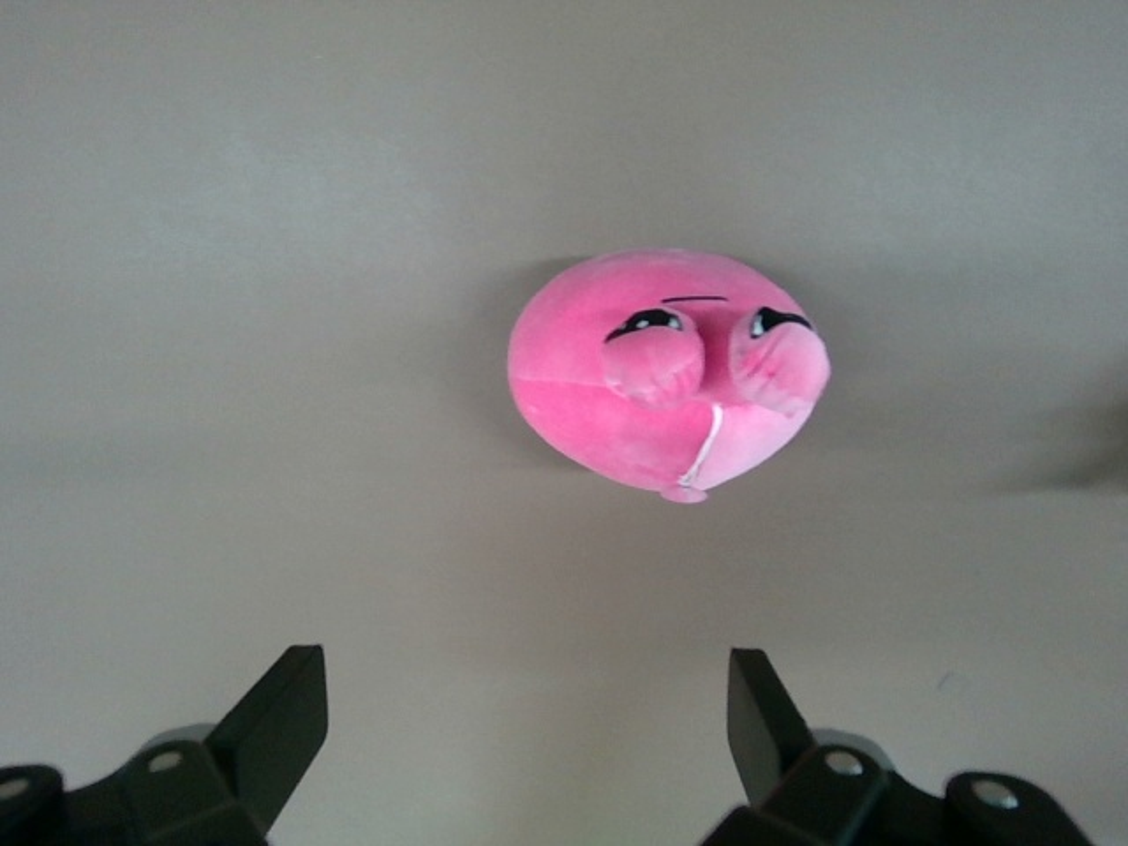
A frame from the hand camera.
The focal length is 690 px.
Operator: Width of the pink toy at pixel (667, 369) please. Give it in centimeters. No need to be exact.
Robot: Just about 17 cm.
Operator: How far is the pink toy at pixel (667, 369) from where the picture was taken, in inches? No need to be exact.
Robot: That's 12 in.
